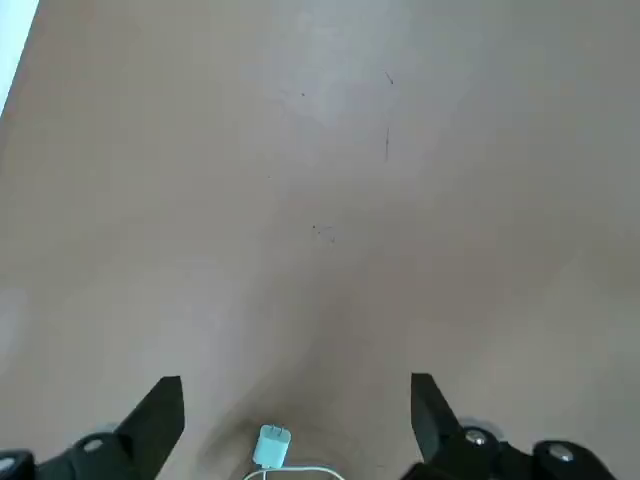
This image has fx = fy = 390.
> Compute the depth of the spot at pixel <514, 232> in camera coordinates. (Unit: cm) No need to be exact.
48 cm
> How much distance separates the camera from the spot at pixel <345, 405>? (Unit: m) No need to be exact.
0.54 m
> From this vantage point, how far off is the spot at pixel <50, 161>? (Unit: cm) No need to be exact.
46 cm
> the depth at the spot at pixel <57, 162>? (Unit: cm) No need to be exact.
46 cm
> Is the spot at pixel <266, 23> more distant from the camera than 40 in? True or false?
False
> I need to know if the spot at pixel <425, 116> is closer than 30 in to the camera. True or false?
True
